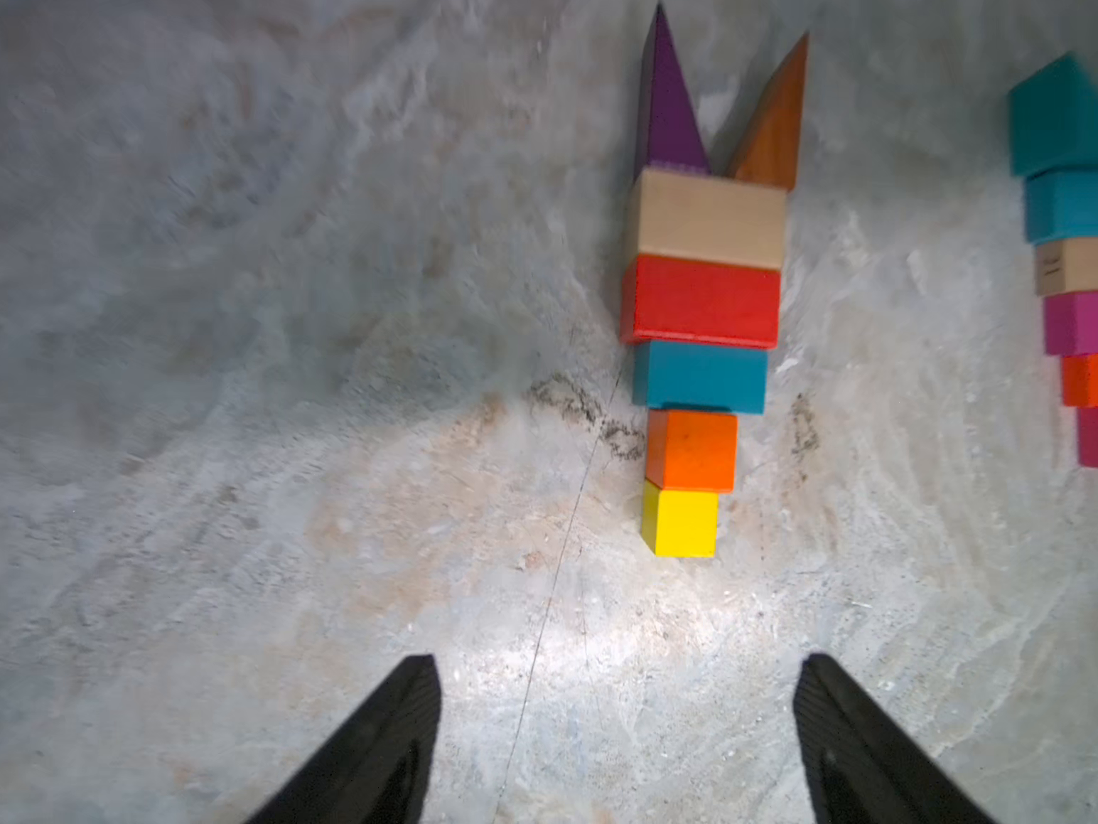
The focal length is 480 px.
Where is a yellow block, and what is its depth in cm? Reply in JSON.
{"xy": [681, 514], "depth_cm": 18.8}
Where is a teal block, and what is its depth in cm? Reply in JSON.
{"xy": [1069, 132], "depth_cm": 21.5}
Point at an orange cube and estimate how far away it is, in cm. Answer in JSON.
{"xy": [690, 440], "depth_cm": 18.5}
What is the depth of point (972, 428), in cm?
23.8
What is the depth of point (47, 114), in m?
0.170
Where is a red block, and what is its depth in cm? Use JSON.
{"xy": [686, 301], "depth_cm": 18.2}
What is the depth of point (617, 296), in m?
0.207
